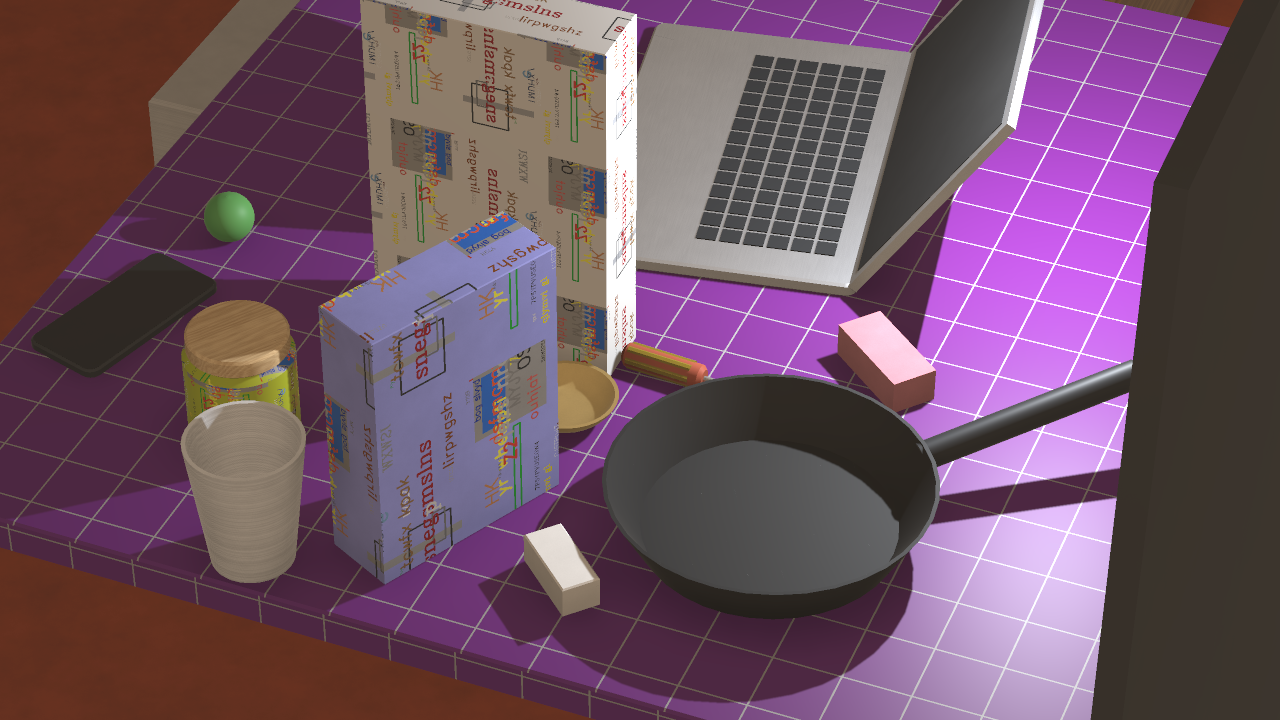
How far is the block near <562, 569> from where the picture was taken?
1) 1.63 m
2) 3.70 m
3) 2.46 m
3) 2.46 m
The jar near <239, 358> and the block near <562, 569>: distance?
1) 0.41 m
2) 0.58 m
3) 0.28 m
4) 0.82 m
3) 0.28 m
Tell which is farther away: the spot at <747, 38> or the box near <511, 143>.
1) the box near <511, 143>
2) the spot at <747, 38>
2) the spot at <747, 38>
